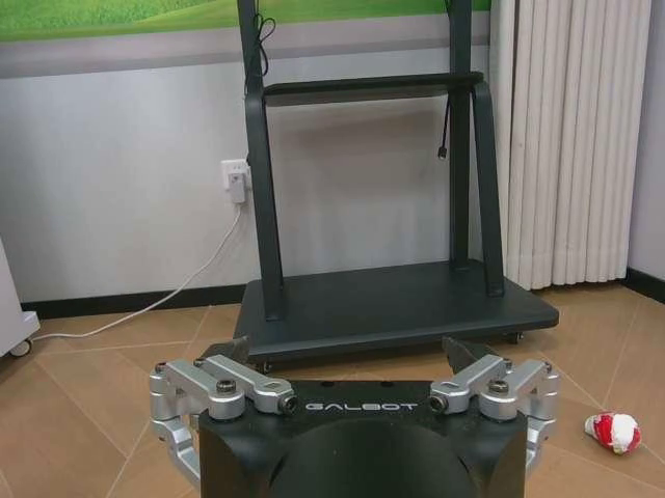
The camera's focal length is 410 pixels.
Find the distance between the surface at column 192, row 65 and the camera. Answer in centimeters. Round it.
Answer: I'd say 108 centimeters.
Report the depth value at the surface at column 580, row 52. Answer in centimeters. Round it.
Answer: Somewhere near 99 centimeters.
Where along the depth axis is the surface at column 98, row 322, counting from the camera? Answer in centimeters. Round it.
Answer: 119 centimeters or so.
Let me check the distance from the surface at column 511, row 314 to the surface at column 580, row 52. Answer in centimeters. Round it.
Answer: Roughly 68 centimeters.
